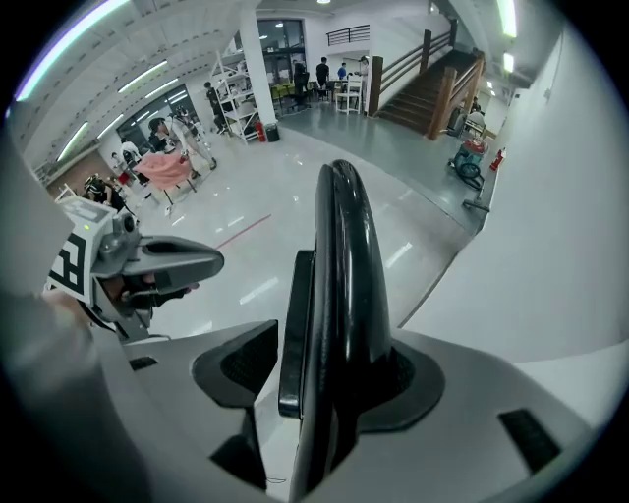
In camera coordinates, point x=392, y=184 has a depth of 1.269 meters.
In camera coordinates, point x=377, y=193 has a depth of 1.480 meters.
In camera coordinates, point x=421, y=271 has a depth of 1.043 meters.
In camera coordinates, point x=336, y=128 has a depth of 1.993 meters.
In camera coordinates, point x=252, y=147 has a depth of 2.503 meters.
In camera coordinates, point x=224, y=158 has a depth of 2.405 meters.
